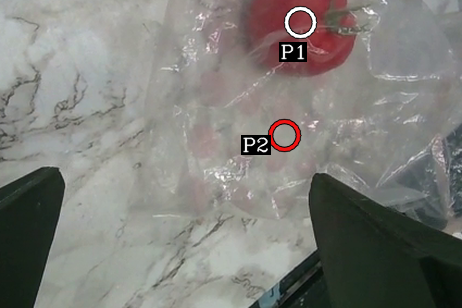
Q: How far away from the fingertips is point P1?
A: Around 18.5 cm.
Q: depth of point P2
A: Around 37.0 cm.
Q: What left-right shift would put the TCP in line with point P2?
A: Right: 8.0 cm.
